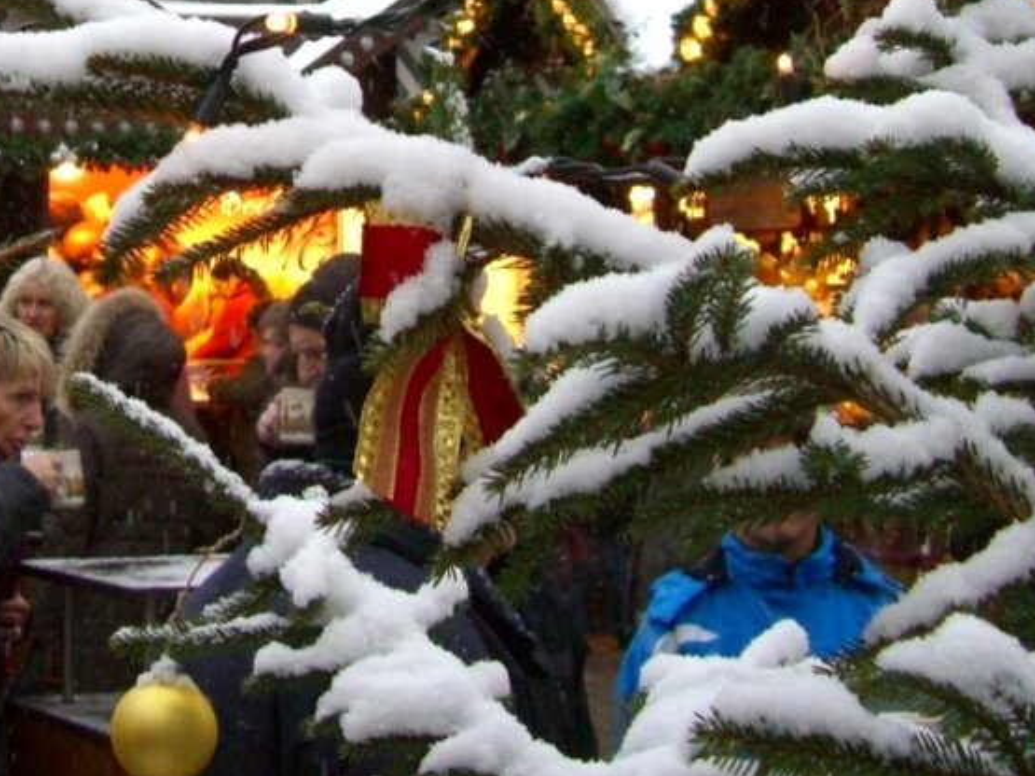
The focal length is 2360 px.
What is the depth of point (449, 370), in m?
1.788
